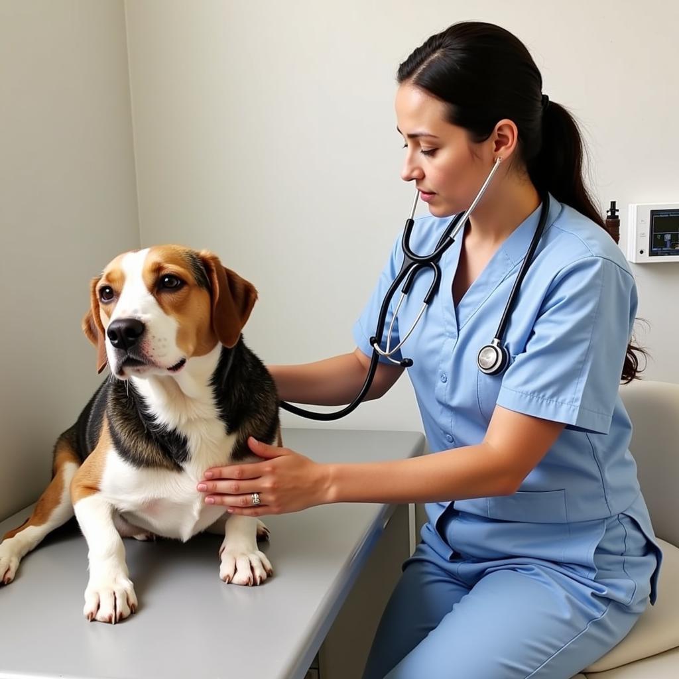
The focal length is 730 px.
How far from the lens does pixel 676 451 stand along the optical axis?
137 centimetres

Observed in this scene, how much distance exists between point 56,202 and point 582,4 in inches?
47.2

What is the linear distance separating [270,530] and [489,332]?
1.60 ft

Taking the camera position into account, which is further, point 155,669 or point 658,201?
point 658,201

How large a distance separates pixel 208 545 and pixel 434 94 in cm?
78

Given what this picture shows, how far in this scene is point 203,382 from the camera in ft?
3.59

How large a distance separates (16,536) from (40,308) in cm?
49

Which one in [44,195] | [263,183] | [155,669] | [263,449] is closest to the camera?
[155,669]

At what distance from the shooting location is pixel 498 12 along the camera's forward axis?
64.2 inches

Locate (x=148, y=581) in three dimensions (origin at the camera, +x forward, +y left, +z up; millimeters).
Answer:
(1050, 272, -345)

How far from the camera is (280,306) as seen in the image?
6.05ft

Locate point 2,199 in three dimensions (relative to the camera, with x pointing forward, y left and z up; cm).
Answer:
(134, 61, 26)

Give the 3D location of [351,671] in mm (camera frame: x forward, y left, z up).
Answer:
(1736, -29, -784)

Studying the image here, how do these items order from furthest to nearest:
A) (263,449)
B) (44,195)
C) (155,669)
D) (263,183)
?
(263,183), (44,195), (263,449), (155,669)

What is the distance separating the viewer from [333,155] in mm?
1755

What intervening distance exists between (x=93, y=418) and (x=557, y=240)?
811mm

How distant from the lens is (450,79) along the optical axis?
3.55 ft

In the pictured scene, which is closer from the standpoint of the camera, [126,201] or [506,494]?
[506,494]

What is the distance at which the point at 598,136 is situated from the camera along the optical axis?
163 cm

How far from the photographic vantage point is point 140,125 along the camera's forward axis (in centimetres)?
183

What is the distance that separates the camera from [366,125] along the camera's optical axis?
173 centimetres

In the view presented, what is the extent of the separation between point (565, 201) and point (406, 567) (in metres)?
0.72

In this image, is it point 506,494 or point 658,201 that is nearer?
point 506,494
